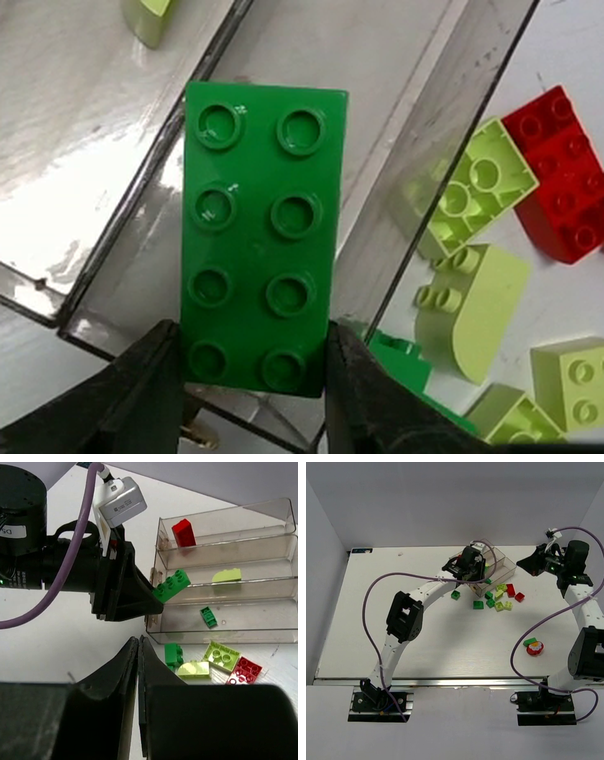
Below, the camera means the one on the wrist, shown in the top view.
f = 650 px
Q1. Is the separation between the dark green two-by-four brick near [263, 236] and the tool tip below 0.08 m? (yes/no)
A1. Yes.

